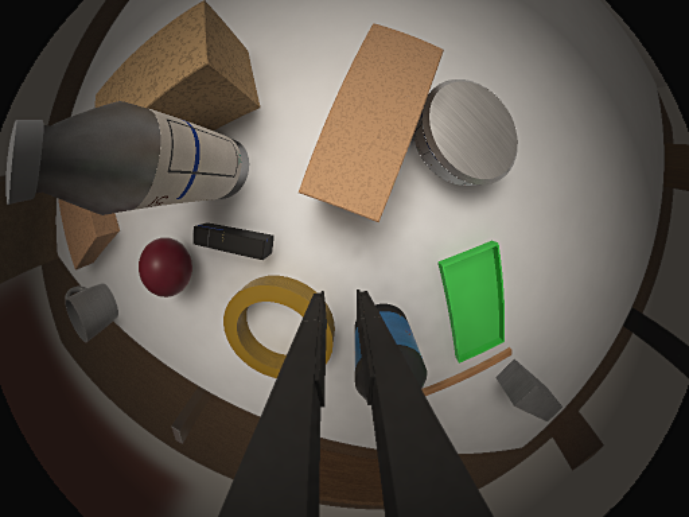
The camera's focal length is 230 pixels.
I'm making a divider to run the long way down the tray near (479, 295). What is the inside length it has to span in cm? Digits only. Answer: 11
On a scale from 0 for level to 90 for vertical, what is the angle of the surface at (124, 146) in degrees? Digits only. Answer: 67
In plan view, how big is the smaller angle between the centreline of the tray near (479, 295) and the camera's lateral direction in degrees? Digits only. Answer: 69
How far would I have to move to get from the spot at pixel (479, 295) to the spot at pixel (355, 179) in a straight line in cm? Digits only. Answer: 17
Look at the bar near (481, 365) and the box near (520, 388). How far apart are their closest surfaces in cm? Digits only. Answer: 2
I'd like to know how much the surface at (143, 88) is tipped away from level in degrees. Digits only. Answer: 0
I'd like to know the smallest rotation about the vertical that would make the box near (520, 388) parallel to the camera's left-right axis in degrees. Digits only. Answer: 36
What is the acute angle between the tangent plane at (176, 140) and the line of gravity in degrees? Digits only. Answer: 0
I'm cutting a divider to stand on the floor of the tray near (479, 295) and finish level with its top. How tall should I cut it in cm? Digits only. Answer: 1
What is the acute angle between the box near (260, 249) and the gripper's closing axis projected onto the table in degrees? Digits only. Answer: 13
